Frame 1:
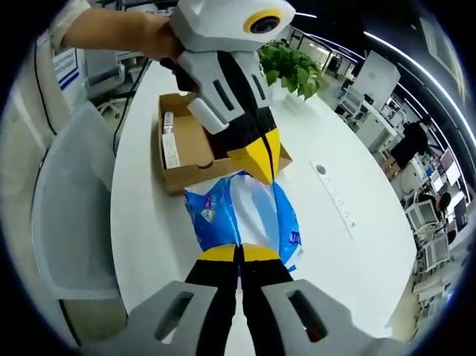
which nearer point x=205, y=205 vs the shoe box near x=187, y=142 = Point x=205, y=205
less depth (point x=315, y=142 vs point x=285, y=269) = Point x=285, y=269
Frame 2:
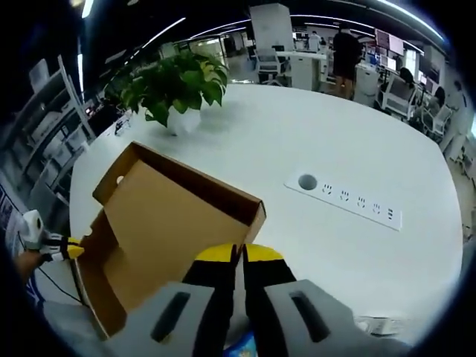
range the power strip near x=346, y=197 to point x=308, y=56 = 284cm
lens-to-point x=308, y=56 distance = 190cm
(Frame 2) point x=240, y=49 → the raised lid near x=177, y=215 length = 605cm
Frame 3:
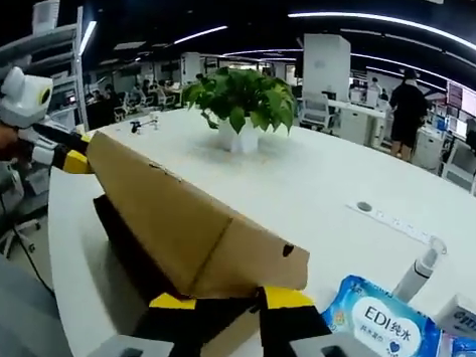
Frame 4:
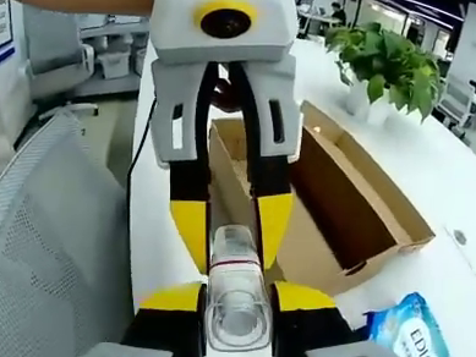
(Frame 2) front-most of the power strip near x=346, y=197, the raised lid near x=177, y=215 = The raised lid
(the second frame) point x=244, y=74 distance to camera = 364cm
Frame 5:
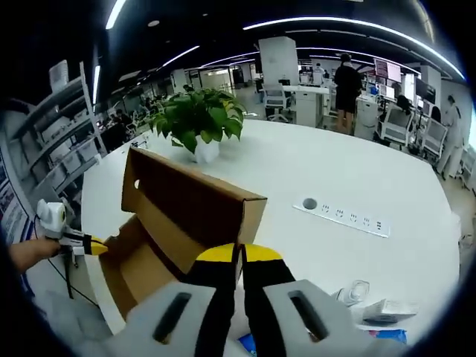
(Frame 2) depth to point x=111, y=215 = 22cm
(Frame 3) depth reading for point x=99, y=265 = 27cm
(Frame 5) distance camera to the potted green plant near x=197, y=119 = 50cm
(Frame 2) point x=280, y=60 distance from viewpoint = 228cm
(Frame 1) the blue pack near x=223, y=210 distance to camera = 13cm
